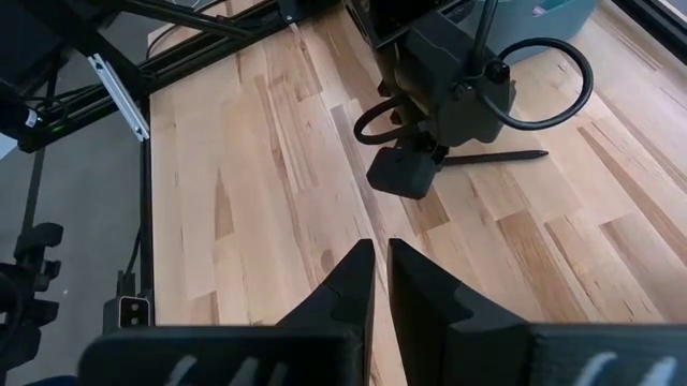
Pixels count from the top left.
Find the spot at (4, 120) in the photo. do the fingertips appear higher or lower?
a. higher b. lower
b.

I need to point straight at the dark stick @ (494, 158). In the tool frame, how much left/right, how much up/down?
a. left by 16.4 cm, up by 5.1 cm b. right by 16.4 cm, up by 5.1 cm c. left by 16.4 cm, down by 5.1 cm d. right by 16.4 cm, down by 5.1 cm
d.

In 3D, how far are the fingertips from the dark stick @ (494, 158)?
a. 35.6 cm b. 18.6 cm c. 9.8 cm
a.

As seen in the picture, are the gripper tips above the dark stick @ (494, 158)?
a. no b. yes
a.

